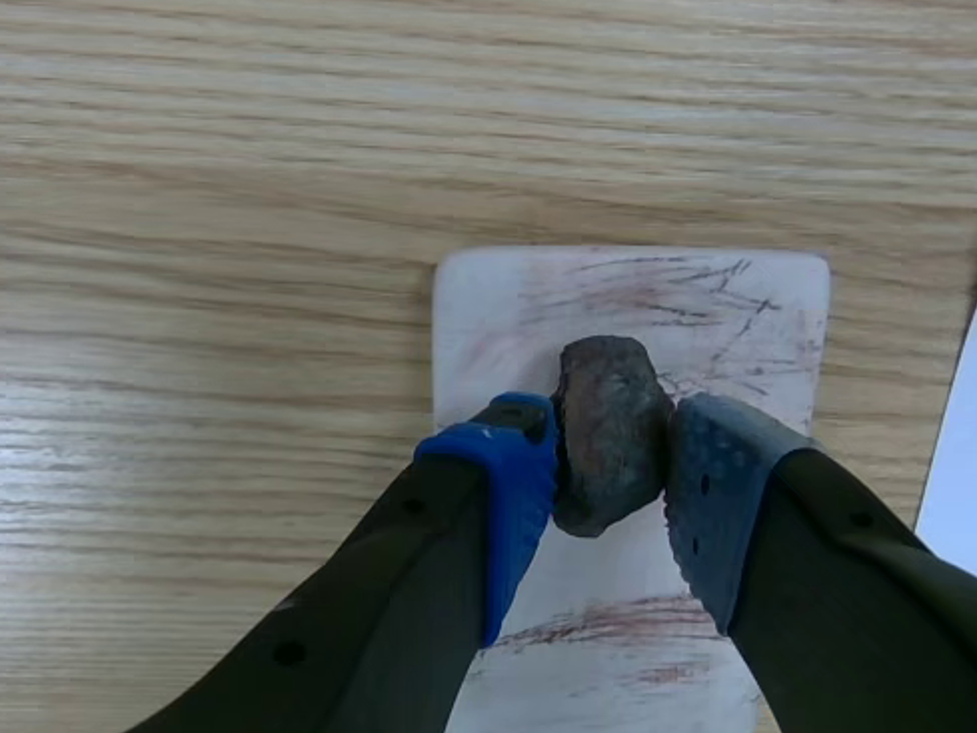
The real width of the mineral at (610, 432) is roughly 1.8 centimetres.
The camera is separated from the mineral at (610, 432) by 13.3 centimetres.
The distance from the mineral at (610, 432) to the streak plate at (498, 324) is 2.8 centimetres.
